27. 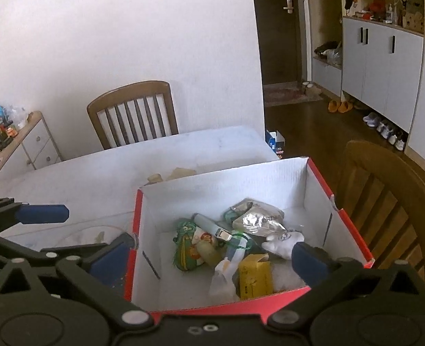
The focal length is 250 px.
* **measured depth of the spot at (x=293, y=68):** 299 centimetres.
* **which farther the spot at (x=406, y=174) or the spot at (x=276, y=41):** The spot at (x=276, y=41).
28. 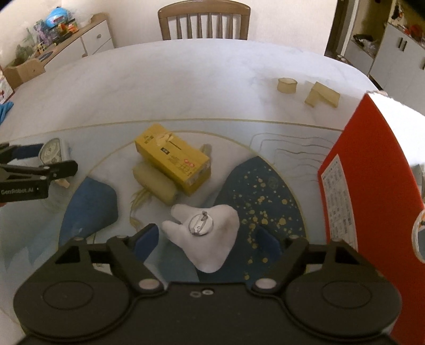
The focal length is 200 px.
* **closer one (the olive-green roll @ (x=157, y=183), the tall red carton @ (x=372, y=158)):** The tall red carton.
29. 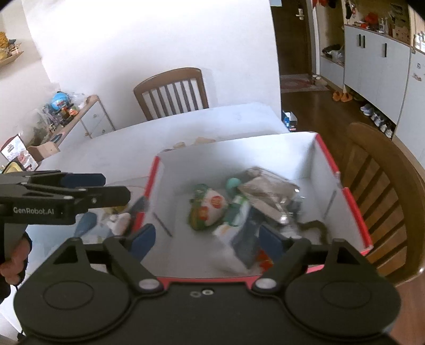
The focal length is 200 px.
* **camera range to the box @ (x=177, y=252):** 32 centimetres.
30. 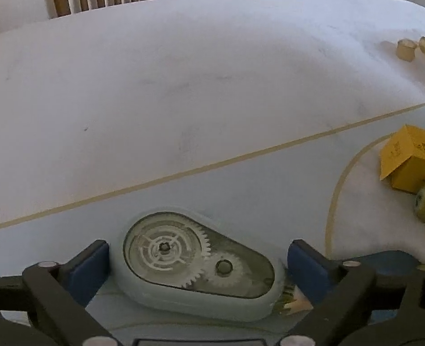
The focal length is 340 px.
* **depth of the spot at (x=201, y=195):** 19 centimetres.
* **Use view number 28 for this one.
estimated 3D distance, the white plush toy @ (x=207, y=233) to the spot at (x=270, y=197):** 8 centimetres.
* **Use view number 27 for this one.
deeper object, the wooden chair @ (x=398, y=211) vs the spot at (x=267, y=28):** The spot at (x=267, y=28).
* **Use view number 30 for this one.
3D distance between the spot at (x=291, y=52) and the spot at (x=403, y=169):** 18 centimetres.
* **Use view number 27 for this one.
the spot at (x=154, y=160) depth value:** 67 centimetres.
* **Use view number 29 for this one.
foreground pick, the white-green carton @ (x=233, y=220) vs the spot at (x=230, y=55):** The white-green carton @ (x=233, y=220).
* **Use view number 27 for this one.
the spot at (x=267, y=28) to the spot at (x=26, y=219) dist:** 313 centimetres.
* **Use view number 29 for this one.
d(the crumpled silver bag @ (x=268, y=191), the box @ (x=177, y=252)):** 18 centimetres.
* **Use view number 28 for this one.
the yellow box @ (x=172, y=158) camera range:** 17 centimetres.
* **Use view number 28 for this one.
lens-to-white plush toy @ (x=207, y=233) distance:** 14 centimetres.
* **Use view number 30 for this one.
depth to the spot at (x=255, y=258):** 14 centimetres.
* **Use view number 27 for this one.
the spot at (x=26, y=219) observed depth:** 19 centimetres.
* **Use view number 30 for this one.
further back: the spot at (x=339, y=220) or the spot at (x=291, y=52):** The spot at (x=291, y=52).
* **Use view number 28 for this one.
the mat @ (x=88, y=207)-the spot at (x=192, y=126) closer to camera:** The mat @ (x=88, y=207).
